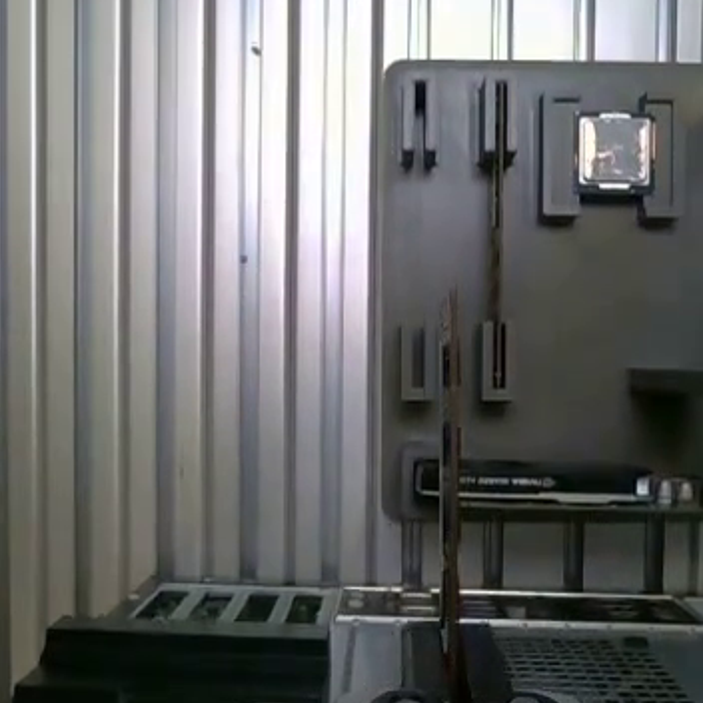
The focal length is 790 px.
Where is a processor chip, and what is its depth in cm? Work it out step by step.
Location: (616, 140)
Opposite edges: (615, 112), (615, 194)
Apparent size = 194 - 112 = 82 px
True size ≈ 3.7 cm
Distance = focal length * true size / apparent size = 790 * 3.7 / 82 = 35.6 cm
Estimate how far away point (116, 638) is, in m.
0.24
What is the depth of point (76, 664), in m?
0.24
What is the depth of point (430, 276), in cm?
36.9
